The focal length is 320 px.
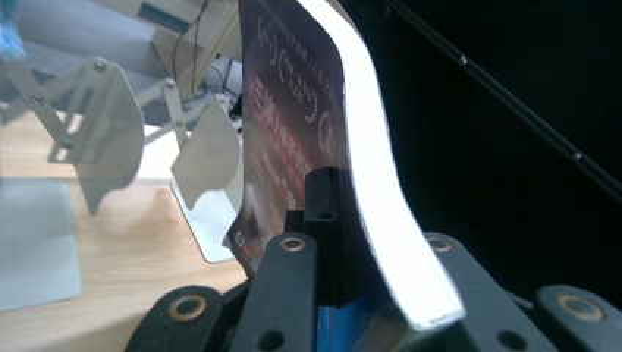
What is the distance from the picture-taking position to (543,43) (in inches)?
40.92

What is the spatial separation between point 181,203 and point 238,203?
0.086m

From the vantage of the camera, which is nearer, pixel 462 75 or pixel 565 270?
pixel 565 270

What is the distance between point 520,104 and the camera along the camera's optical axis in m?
1.070

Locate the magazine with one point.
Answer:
(286, 125)

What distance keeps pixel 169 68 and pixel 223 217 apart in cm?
168.0

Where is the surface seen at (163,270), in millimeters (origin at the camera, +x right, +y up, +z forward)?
(-165, -105, 352)

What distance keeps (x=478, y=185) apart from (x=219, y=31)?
4.541ft

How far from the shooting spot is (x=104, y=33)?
169.4 centimetres

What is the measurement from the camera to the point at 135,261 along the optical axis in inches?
13.34

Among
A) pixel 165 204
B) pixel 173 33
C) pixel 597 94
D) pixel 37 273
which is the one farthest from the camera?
pixel 173 33

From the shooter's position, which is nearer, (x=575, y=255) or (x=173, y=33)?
(x=575, y=255)

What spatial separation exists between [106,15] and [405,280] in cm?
234.6

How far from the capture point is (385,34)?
55.61 inches

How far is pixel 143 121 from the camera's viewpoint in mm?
265

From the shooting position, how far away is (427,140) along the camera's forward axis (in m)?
1.307

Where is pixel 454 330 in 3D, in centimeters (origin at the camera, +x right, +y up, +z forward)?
(2.4, -2.7, 5.4)

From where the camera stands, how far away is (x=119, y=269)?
0.322m
